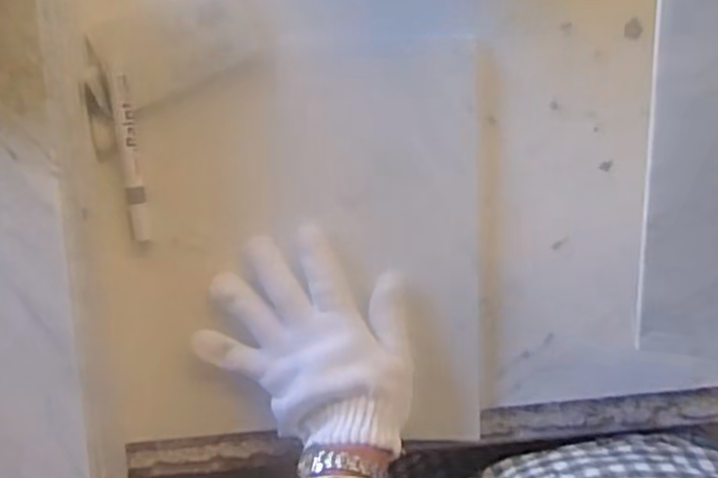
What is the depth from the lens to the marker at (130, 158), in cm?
56.8
